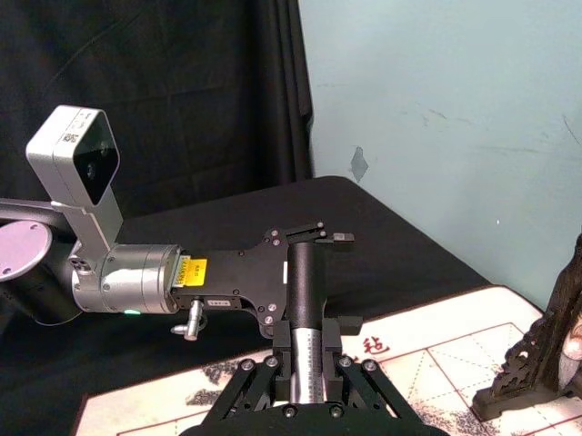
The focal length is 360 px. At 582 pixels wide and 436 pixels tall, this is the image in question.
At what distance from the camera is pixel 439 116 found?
47.1cm

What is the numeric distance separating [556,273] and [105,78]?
33.76 inches

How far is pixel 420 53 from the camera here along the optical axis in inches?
18.67

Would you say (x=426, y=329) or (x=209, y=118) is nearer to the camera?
(x=426, y=329)

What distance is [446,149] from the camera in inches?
18.68

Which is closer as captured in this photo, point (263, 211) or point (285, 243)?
point (285, 243)

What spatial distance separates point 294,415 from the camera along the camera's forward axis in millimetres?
110

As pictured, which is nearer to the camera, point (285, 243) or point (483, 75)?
point (285, 243)

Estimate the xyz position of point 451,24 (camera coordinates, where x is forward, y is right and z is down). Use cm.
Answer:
(41.4, 19.0, -22.7)

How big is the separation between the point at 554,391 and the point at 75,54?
0.91 meters

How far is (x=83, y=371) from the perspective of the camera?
0.39 metres

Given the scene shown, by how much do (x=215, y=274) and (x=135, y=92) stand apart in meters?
0.67

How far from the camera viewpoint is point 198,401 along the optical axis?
0.34 meters

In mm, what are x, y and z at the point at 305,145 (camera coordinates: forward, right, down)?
(935, 42, -189)

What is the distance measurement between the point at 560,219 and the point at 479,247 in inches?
4.74

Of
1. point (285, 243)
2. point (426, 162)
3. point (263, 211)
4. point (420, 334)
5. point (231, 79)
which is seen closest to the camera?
point (285, 243)

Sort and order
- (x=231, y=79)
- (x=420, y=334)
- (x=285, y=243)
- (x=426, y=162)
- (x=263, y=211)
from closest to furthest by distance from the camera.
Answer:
(x=285, y=243) < (x=420, y=334) < (x=426, y=162) < (x=263, y=211) < (x=231, y=79)

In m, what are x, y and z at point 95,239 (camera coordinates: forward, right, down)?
(0.243, -0.132, 0.015)

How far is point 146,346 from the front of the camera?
41.1cm

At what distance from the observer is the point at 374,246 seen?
0.53m

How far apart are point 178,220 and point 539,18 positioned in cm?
60.8

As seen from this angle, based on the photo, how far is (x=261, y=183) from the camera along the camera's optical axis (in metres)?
1.04

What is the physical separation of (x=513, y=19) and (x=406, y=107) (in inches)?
7.73
